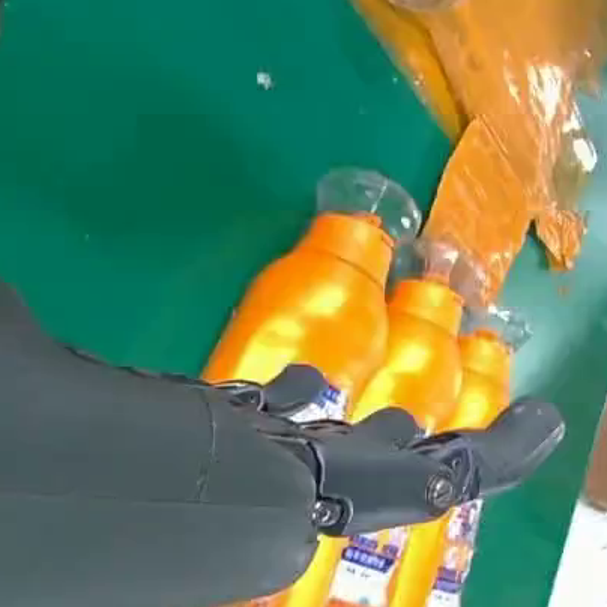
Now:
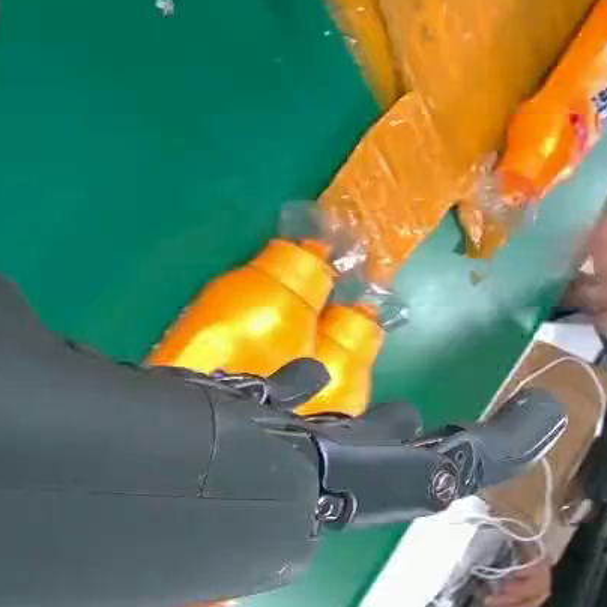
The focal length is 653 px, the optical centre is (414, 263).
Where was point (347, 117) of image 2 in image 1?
[426, 156]
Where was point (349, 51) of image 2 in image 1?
[415, 93]
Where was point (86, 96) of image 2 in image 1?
[219, 176]
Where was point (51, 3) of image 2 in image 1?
[181, 94]
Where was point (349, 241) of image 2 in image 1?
[455, 272]
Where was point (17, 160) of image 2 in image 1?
[174, 246]
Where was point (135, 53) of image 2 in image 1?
[251, 127]
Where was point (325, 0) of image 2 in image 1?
[389, 50]
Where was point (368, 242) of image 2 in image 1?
[472, 271]
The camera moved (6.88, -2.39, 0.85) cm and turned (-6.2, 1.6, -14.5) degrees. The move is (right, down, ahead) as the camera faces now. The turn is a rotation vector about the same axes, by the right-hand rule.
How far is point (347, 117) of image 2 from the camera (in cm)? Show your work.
Same point in image 1: (426, 156)
Lens distortion: small
Without the rotation = (426, 156) rotated by (6.2, -1.6, 14.5) degrees = (444, 87)
Disparity in x = 444 − 347 = 97 px
Pixels from centre = 444 − 414 = 30 px
Depth = (focal length × move right − pixels from centre × move ahead) ÷ disparity = (653 × 6.88 − 30 × 0.85) ÷ 97 = (4492.64 − 25.5) ÷ 97 = 4467.14 ÷ 97 = 46.1 cm
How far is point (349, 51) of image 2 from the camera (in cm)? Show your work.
Same point in image 1: (415, 93)
Lens distortion: small
Without the rotation = (415, 93) rotated by (6.2, -1.6, 14.5) degrees = (450, 20)
Disparity in x = 450 − 349 = 101 px
Pixels from centre = 450 − 414 = 36 px
Depth = (focal length × move right − pixels from centre × move ahead) ÷ disparity = (653 × 6.88 − 36 × 0.85) ÷ 101 = (4492.64 − 30.6) ÷ 101 = 4462.04 ÷ 101 = 44.2 cm
